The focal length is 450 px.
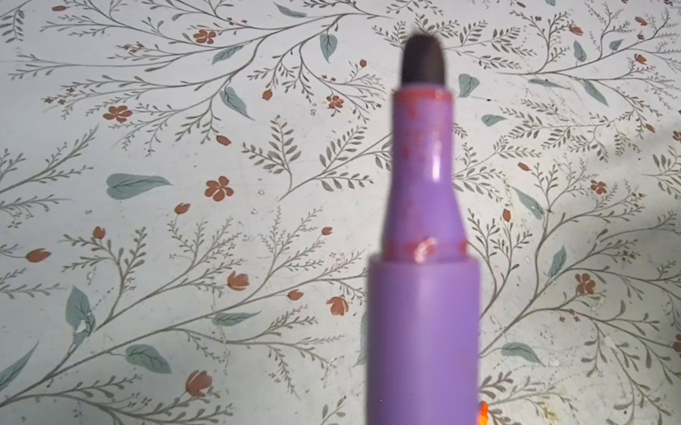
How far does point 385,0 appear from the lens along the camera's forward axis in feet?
1.38

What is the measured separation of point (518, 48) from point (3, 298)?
1.360 feet

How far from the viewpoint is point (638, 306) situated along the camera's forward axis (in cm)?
27.2

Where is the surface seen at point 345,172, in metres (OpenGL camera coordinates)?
(0.006, 0.024, -0.308)

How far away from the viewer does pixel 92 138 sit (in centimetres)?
30.0

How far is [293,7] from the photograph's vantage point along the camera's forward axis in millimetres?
396

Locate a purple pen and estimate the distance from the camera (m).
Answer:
(423, 324), 0.051 m

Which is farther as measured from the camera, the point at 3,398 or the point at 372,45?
the point at 372,45

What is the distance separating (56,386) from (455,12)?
405mm

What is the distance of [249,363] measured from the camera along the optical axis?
23.4 cm

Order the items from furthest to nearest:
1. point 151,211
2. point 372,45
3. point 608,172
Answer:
point 372,45 > point 608,172 > point 151,211

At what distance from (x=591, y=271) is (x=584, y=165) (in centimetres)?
9.5

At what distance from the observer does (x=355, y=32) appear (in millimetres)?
390

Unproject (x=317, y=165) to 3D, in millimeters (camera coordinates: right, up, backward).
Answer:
(-13, 28, -308)

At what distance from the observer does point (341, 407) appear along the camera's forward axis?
8.85 inches

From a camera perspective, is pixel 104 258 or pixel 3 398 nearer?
pixel 3 398

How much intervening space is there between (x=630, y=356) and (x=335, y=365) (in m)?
0.18

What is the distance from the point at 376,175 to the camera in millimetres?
310
